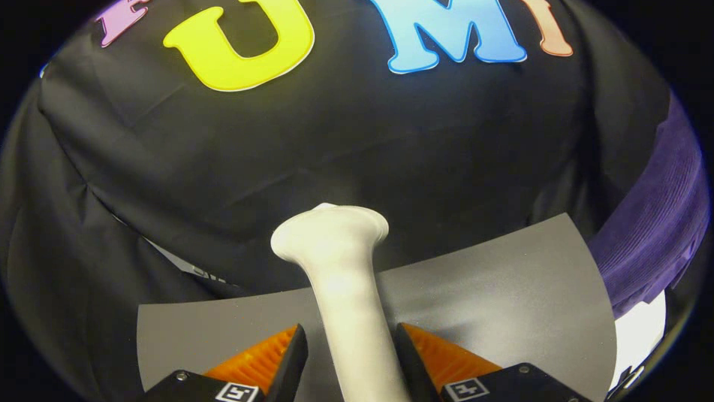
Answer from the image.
Which is closer: the surface at (543, 171), the grey worktop at (505, 299)? Answer: grey worktop at (505, 299)
How far into the scene is the surface at (423, 117), counting from the camera in centimetres? Roughly is fine. Digits only. Answer: 55
Distance from the grey worktop at (505, 299) to the surface at (543, 171) in centimetres? Roughly is fine. Digits only. Answer: 76
